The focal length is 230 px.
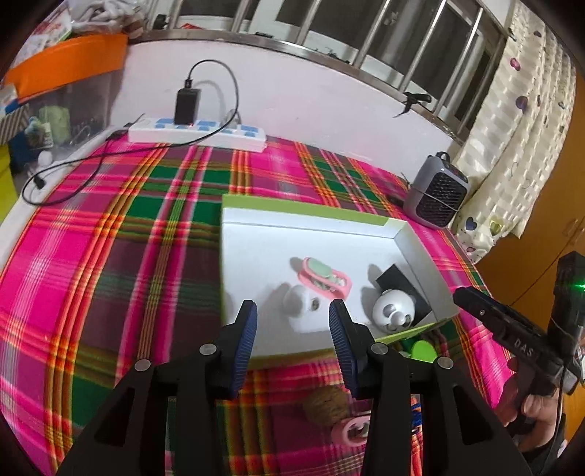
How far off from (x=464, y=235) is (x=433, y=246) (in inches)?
17.69

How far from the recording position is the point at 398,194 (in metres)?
0.46

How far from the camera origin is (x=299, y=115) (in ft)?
1.44

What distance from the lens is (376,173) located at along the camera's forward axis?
20.15 inches

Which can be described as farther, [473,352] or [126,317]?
[473,352]

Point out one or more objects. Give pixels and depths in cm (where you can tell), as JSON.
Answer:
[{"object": "pink ring", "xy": [353, 430]}, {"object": "black block", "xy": [397, 280], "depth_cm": 20.9}, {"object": "black charger", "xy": [187, 107], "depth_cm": 29.7}, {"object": "green disc", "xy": [422, 350], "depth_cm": 15.2}, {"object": "panda-face ball", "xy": [393, 311], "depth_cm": 17.8}, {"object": "brown ball", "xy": [325, 405], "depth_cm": 11.3}]

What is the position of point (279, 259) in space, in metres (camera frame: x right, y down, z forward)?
(-0.012, 0.010, 0.212)

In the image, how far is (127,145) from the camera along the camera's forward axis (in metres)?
0.28

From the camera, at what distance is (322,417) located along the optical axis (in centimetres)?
10.9

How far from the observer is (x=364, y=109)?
44.2 centimetres

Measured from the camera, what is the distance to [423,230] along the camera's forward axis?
383 millimetres

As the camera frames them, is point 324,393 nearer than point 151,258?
Yes

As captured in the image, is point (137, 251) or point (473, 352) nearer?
point (137, 251)

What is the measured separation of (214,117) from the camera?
1.329 feet

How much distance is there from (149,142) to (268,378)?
39.4cm

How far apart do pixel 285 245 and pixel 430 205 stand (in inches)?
11.74

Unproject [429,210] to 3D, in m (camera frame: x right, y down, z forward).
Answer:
(0.253, -0.071, 0.358)

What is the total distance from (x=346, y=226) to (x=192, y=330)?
0.20m
